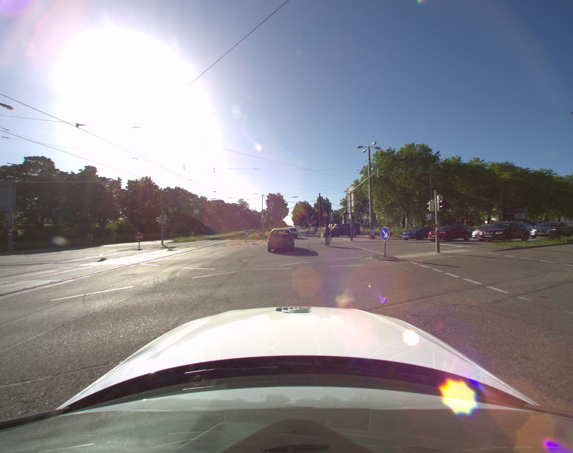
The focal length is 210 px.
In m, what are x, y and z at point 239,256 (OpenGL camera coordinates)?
(-2.64, -1.62, -11.15)

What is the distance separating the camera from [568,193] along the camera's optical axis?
58.0 m

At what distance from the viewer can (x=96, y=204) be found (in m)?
31.2

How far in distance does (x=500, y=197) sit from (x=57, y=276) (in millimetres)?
76535

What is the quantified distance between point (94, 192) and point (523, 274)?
44.1 meters

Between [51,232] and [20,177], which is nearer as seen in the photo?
[20,177]

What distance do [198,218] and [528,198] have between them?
8399 centimetres

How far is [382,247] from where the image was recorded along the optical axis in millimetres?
14676

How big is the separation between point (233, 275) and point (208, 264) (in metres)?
2.60

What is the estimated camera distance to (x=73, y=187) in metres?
29.9

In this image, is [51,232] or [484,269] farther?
[51,232]

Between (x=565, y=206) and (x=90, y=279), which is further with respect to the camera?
(x=565, y=206)

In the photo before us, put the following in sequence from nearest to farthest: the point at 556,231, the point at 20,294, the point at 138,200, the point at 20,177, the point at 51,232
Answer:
1. the point at 20,294
2. the point at 556,231
3. the point at 20,177
4. the point at 51,232
5. the point at 138,200

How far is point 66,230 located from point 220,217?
41110 millimetres

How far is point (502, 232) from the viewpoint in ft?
55.2

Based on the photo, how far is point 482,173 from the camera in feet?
139

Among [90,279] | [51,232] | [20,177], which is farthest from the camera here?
[51,232]

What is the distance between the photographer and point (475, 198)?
4210 cm

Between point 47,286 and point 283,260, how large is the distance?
7.36 m

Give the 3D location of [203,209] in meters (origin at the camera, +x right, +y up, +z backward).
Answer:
(-26.94, 4.94, -66.63)

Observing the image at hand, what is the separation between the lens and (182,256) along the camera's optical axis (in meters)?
11.7

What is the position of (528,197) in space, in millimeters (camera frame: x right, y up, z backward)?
(54704, 6292, -49345)

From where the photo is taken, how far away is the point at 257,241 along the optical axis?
23.6m
